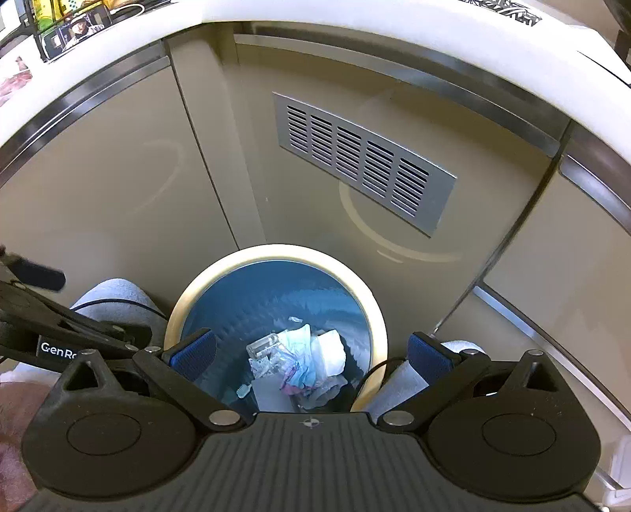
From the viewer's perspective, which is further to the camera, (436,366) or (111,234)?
(111,234)

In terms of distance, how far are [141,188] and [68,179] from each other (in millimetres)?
112

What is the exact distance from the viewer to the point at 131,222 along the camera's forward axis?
360mm

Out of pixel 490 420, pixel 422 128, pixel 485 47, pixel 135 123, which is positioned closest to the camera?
pixel 490 420

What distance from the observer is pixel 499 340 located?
0.308 metres

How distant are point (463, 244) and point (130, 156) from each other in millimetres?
400

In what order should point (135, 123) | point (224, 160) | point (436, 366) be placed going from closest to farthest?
point (436, 366), point (135, 123), point (224, 160)

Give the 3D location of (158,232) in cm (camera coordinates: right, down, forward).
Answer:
(-24.1, -4.7, 41.0)

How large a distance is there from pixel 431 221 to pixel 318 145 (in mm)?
158

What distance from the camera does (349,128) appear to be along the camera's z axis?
0.910 feet

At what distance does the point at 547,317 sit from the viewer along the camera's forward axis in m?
0.224

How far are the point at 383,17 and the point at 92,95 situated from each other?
29.2 cm

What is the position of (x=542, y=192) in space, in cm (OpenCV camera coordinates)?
(17.1, -5.3, 17.0)

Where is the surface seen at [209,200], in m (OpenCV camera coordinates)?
(-0.173, -0.103, 0.456)

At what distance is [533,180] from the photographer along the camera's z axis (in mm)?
171

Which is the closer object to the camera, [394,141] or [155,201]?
[394,141]

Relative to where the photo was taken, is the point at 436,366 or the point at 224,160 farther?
the point at 224,160

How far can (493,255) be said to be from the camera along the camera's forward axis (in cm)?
24.8

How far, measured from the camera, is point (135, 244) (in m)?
0.385

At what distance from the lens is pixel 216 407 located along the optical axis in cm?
6.0

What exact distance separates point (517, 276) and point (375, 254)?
0.202 metres

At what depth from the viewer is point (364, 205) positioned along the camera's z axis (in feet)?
1.147
